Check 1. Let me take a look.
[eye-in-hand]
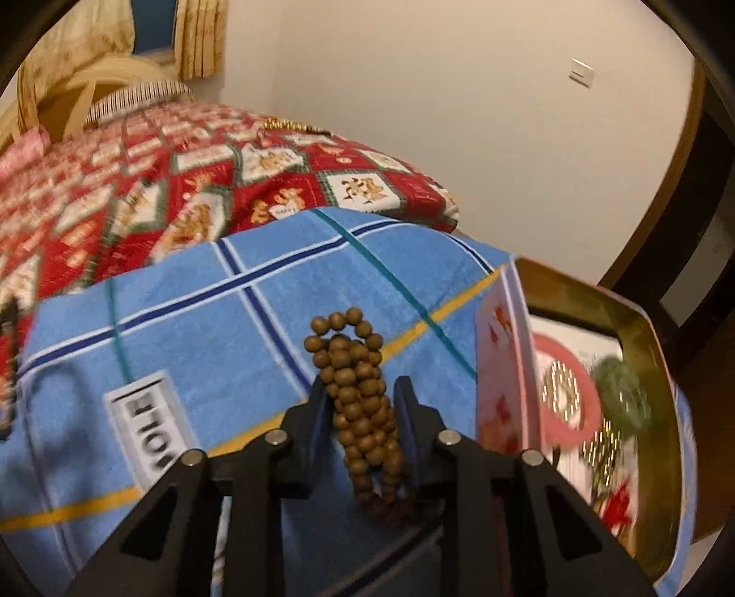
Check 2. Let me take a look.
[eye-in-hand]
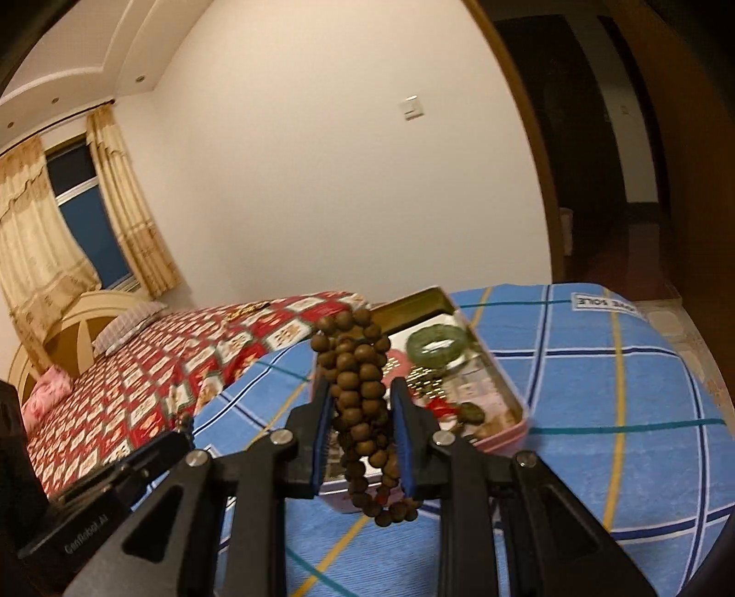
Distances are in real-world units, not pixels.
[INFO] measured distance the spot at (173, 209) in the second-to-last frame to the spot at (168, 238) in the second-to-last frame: 4.8 centimeters
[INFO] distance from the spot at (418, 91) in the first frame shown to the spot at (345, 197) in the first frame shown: 115.5 centimeters
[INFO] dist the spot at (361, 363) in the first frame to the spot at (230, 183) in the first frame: 22.6 centimeters
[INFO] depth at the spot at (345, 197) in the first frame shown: 26.8 centimeters
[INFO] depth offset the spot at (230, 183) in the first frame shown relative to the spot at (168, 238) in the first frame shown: 5.4 centimeters
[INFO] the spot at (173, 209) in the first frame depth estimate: 20.1 centimeters
